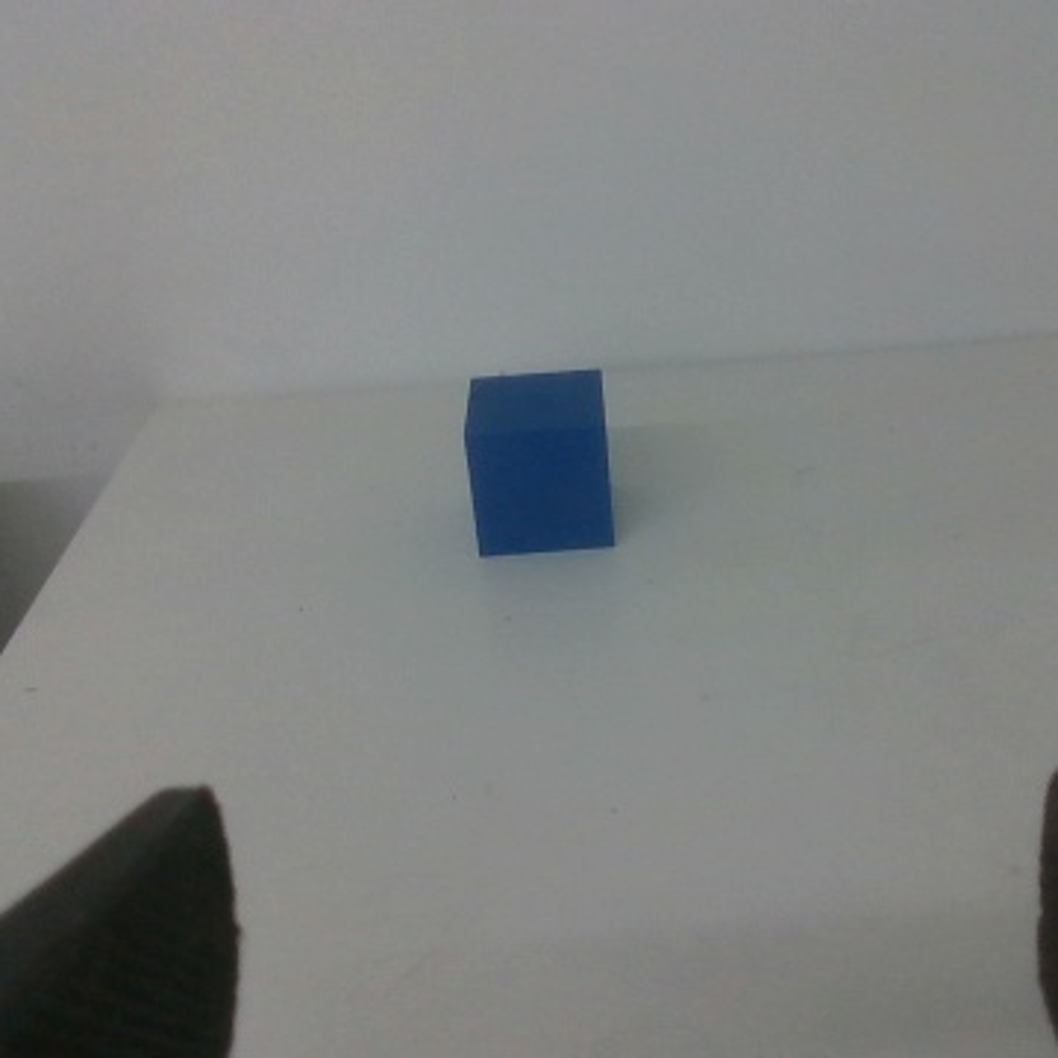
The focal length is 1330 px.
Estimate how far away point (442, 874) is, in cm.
35.2
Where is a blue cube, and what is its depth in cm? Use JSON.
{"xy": [542, 462], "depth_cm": 47.1}
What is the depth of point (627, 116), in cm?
58.1
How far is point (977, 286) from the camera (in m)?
0.623
